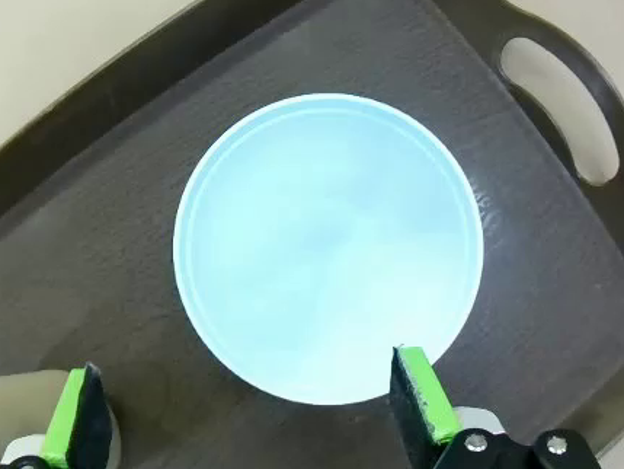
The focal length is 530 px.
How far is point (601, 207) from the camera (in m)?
0.235
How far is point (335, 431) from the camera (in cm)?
22.6
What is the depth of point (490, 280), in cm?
23.3
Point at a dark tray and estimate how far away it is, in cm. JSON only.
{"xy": [41, 267], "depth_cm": 24.6}
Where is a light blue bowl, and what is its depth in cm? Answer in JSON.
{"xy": [328, 245], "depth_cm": 18.9}
